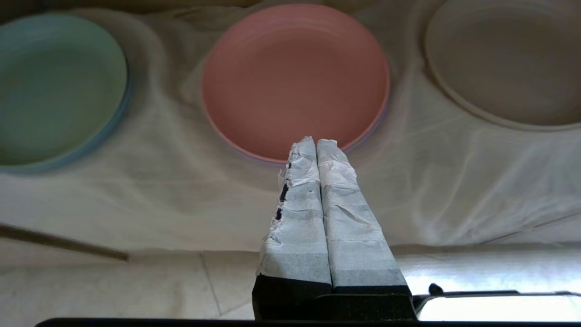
Is the spot at 93,73 farther from the camera than the spot at 416,183, or is it the other way around?
A. the spot at 416,183
B. the spot at 93,73
=> B
Quick one: depth of the spot at 507,129?
A. 2540 mm
B. 616 mm
C. 1251 mm
D. 303 mm
=> D
What distance separates the spot at 430,56 from the camera?
A. 333 mm
B. 181 mm
C. 98 mm
=> A
Say the depth of the spot at 242,66.
A. 348 mm
B. 196 mm
=> A
In this image, is the spot at 294,261 over 46 mm away from the camera?
A. No
B. Yes
=> B
From where this photo was taken, how far away is the spot at 58,204?
A. 335 mm
B. 74 mm
C. 35 mm
D. 158 mm
=> A
